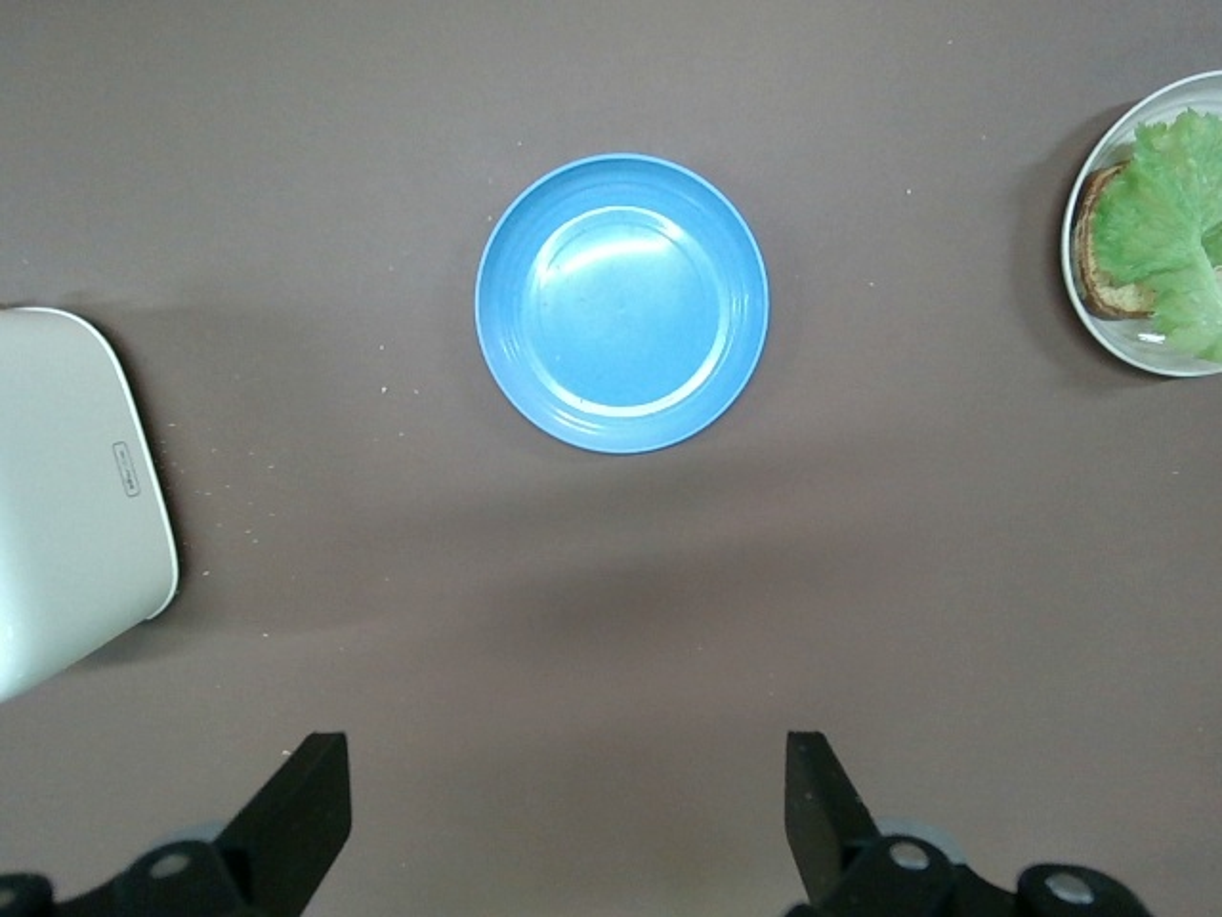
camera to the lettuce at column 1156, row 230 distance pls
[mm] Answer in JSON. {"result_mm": 478}
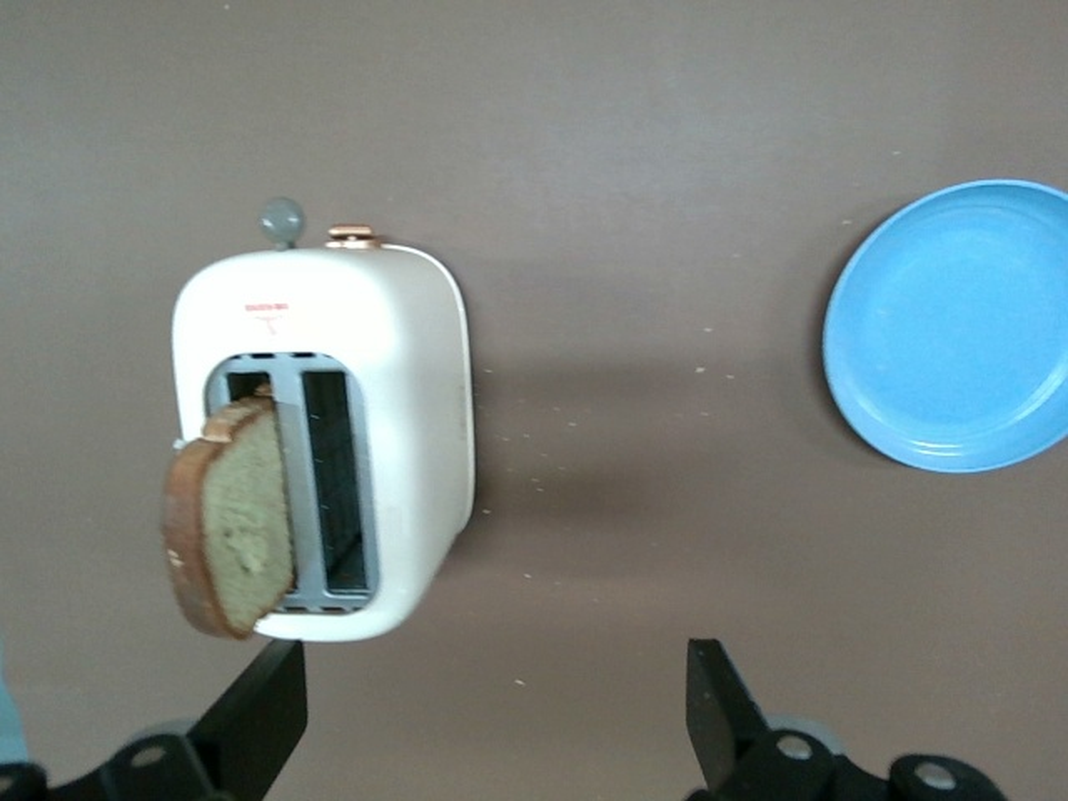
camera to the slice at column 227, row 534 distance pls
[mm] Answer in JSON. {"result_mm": 299}
